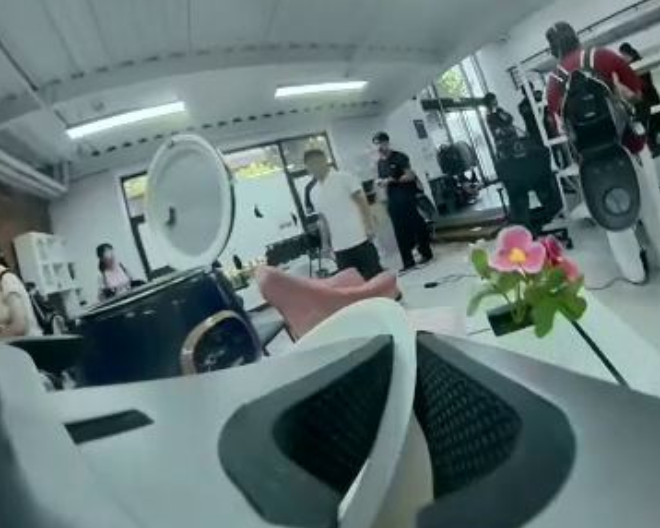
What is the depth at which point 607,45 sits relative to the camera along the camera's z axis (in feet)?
4.21

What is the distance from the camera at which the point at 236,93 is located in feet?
10.44

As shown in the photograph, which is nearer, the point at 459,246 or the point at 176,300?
the point at 176,300

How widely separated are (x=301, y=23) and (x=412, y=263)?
3134 mm

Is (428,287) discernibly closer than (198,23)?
No

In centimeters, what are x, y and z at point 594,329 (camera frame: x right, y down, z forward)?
(29.6, 9.7, 23.8)

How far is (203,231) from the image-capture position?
55.0 centimetres

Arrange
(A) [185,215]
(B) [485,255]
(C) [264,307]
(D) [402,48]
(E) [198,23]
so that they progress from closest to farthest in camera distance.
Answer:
(B) [485,255] < (A) [185,215] < (E) [198,23] < (D) [402,48] < (C) [264,307]

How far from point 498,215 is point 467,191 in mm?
1570

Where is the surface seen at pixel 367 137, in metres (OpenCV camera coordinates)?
(0.638, -2.354, 4.851)

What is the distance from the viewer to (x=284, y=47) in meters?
2.50

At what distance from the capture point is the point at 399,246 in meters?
3.63

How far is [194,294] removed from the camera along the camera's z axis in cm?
38.6

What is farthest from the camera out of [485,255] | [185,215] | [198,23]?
[198,23]

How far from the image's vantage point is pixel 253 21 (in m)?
1.97

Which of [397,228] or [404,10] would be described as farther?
[397,228]

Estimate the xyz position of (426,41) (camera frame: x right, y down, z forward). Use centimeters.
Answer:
(115.6, -294.6, 279.1)

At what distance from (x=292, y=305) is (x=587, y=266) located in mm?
2096

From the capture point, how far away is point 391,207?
3520 millimetres

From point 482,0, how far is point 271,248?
12.957 ft

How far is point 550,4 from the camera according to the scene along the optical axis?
1779 millimetres

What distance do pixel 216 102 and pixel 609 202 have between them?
4.18 metres

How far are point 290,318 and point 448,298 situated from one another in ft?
4.61
